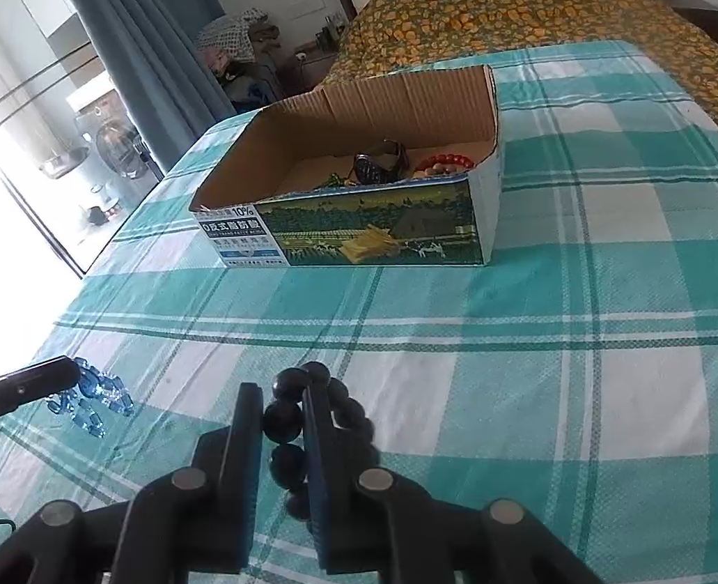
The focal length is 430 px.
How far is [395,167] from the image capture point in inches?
17.36

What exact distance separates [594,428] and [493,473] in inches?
2.59

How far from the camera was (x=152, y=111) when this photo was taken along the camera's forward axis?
1665mm

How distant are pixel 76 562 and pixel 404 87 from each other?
473mm

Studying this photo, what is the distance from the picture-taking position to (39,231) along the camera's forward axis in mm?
1416

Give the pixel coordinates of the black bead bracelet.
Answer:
(287, 417)

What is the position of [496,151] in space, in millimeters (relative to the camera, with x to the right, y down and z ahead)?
(102, -99, 287)

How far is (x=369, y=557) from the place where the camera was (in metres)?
0.064

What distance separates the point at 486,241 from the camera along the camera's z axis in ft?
1.043

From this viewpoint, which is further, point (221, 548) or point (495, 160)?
point (495, 160)

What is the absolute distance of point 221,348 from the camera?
0.360 m

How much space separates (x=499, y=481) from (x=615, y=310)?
0.142 m

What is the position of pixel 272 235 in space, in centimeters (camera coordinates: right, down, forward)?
(-7.7, -5.1, 37.8)

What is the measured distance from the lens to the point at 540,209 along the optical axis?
35.1cm

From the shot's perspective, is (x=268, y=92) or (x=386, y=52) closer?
(x=386, y=52)

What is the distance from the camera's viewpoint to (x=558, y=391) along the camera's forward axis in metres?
0.240

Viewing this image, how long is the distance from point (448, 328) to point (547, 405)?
9.3 cm

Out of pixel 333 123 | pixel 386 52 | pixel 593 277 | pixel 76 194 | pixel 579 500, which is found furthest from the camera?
pixel 76 194
